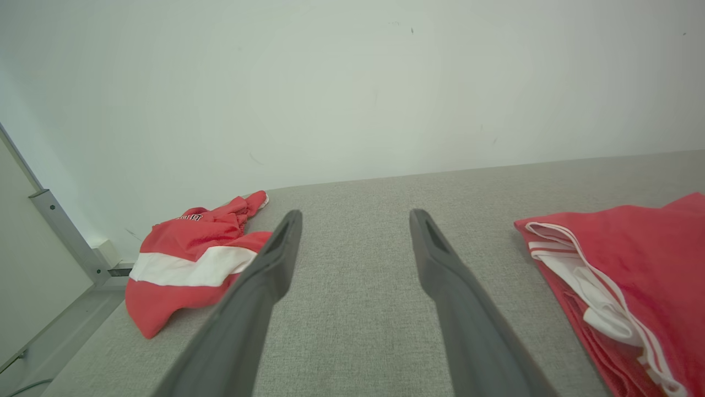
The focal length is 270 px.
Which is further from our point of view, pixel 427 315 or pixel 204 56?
pixel 204 56

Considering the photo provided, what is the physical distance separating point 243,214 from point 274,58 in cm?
36.7

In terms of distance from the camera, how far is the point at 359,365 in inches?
8.00

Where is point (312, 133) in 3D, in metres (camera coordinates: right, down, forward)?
(-0.093, -0.186, 0.634)

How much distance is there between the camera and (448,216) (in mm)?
336

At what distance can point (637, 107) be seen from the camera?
1.833 feet

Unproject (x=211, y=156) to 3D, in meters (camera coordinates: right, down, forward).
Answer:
(-0.360, -0.141, 0.678)

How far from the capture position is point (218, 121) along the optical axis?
25.02 inches

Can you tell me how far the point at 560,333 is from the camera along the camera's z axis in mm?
197

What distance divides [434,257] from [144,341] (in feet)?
1.004

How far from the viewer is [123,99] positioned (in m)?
0.627

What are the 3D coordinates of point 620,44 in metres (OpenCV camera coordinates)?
(0.553, -0.343, 0.508)

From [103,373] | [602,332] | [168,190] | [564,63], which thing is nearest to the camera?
[602,332]

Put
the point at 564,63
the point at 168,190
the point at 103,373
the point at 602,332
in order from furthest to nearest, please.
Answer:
1. the point at 168,190
2. the point at 564,63
3. the point at 103,373
4. the point at 602,332

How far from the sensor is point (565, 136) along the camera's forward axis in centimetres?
59.8

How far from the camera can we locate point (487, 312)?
6.5cm

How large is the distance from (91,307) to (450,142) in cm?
115.8

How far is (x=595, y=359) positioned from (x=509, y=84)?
0.561 metres

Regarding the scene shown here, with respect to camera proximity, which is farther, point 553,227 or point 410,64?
point 410,64

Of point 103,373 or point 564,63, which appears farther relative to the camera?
point 564,63

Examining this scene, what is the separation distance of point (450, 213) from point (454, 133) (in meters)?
0.346

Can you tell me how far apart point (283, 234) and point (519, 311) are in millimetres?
218

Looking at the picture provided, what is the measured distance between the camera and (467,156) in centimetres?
63.5
